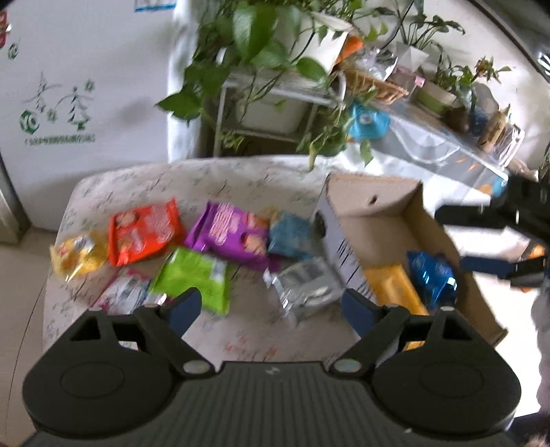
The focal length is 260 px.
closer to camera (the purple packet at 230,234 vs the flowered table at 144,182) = the purple packet
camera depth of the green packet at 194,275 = 266 millimetres
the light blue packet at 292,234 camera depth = 332 millimetres
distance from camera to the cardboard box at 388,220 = 412 millimetres
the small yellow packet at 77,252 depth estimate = 248 millimetres
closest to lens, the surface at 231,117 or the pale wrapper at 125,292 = the pale wrapper at 125,292
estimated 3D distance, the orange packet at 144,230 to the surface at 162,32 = 282 millimetres
